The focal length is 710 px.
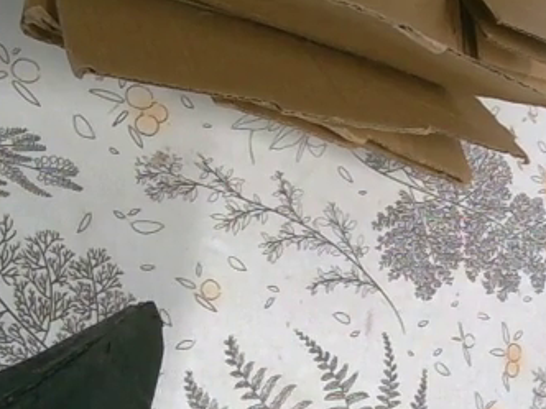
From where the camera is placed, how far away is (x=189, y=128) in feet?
0.868

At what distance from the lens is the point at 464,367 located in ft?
1.035

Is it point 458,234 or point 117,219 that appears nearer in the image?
point 117,219

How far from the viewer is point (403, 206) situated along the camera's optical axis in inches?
12.15

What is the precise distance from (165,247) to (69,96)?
0.059m

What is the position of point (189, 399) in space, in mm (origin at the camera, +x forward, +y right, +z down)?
(252, -28, 69)

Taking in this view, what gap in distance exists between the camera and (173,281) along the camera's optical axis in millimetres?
254

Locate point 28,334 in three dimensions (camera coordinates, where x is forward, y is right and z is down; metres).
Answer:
(0.229, -0.075, 0.041)

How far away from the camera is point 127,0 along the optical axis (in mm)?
222

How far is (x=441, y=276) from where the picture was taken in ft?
1.033

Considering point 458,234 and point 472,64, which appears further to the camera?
point 458,234

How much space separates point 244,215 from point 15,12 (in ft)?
0.330

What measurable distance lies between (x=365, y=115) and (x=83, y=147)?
0.308 ft

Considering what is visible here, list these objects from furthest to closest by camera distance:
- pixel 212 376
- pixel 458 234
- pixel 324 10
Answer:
1. pixel 458 234
2. pixel 212 376
3. pixel 324 10

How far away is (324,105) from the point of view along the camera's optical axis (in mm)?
229

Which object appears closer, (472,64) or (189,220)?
(472,64)

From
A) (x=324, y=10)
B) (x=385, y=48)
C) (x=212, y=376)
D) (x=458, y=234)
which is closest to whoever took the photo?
(x=324, y=10)

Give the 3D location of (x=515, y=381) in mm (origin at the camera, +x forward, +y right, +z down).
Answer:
(331, 119, 87)

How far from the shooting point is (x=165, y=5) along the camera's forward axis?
0.747 ft

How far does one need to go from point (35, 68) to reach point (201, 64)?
61mm

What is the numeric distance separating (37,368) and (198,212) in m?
0.155

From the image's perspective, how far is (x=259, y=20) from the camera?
0.234m

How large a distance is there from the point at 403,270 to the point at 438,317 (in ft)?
0.096
